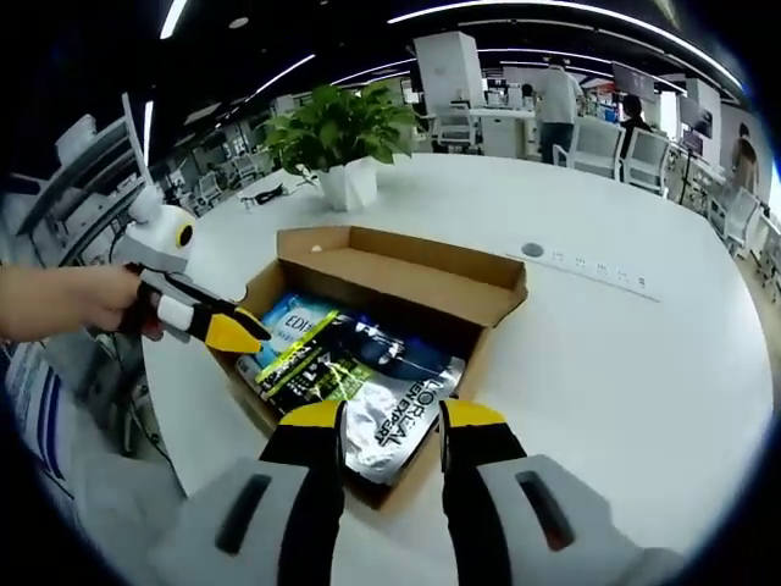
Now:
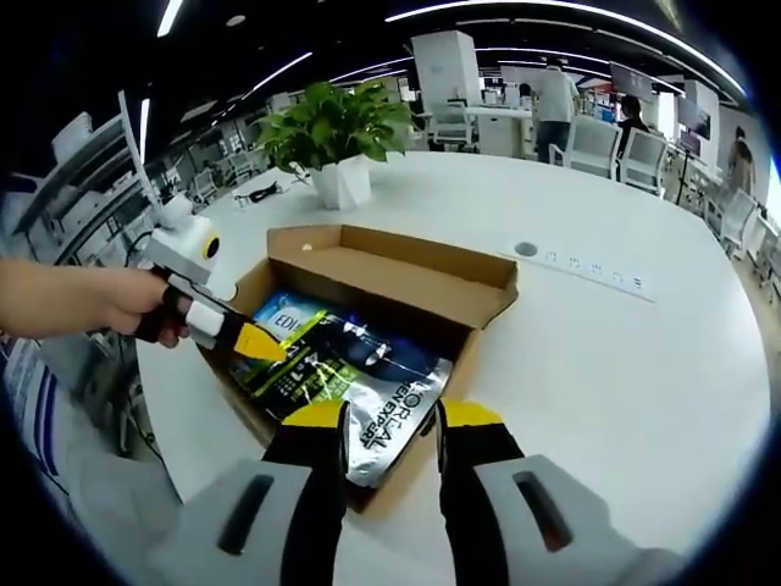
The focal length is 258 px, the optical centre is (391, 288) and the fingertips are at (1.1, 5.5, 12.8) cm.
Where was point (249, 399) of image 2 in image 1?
[261, 400]
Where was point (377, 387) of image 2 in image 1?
[391, 386]
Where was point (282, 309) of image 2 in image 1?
[292, 310]
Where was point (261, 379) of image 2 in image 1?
[273, 379]
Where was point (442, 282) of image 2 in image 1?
[452, 283]
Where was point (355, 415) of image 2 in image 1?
[370, 413]
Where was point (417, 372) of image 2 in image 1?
[431, 371]
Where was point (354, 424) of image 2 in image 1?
[369, 422]
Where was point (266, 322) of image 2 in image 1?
[275, 323]
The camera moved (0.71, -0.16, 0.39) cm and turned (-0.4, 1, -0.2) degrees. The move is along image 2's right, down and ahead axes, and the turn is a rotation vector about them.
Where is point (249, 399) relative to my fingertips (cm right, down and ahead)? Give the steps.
In image 1: (261, 400)
Lens distortion: too large to triangulate
Depth ~ 19.8 cm
Right of the camera ~ -13.3 cm
Down from the camera ~ 10.4 cm
From the fingertips = (right, down, depth) - fingertips = (-13.3, 10.4, 19.8) - (1.1, 5.5, 12.8) = (-14.4, 4.9, 7.0) cm
Between the fingers? no
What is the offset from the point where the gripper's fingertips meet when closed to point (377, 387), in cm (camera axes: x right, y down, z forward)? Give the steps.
In image 1: (391, 386)
Lens distortion: small
Corrected for the turn = (391, 386) rotated by (0.4, -1, 0.2) degrees = (386, 384)
Disparity in x = 386 - 377 = 9 px, too small to triangulate
Depth ~ 19.2 cm
Right of the camera ~ -1.1 cm
Down from the camera ~ 7.8 cm
From the fingertips = (right, down, depth) - fingertips = (-1.1, 7.8, 19.2) - (1.1, 5.5, 12.8) = (-2.2, 2.3, 6.4) cm
Between the fingers? no
